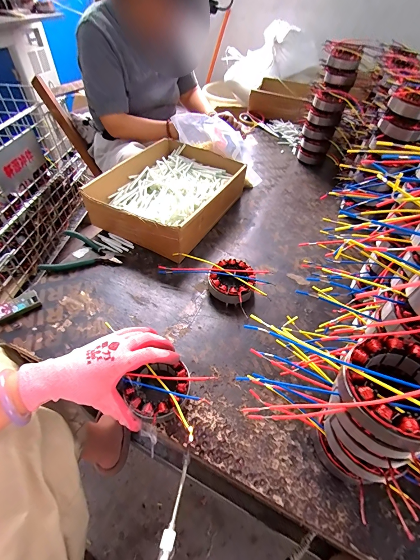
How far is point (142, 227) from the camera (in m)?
0.61
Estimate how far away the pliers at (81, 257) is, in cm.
55.4
